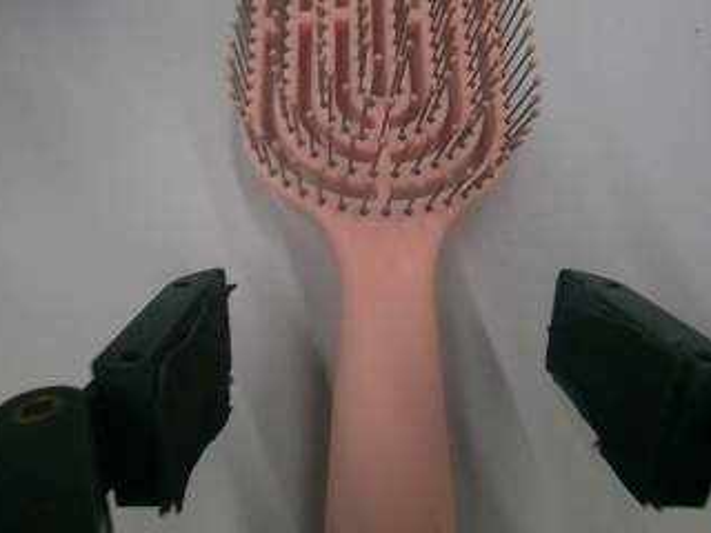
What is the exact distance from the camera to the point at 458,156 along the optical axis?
0.112m

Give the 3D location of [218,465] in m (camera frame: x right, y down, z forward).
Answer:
(-0.033, 0.047, 0.114)

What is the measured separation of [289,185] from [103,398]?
6.5 centimetres

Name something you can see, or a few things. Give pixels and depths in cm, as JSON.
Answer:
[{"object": "pink hairbrush", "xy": [387, 223], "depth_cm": 10.7}]

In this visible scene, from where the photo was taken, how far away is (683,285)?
0.129 m

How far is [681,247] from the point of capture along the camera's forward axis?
0.131m

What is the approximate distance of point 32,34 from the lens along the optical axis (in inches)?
5.34

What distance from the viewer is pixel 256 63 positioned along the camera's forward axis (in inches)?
4.99

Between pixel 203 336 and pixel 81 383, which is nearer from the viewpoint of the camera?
pixel 203 336

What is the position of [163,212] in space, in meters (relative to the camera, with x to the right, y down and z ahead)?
(-0.051, -0.014, 0.127)

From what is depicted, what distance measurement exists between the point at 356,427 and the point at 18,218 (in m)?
0.103

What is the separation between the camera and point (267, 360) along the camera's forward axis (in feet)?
0.394

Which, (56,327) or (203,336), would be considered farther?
(56,327)

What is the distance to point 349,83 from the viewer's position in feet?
0.392

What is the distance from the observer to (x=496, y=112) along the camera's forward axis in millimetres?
118

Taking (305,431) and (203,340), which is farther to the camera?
(305,431)

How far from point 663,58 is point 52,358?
0.188m

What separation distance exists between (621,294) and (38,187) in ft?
0.457
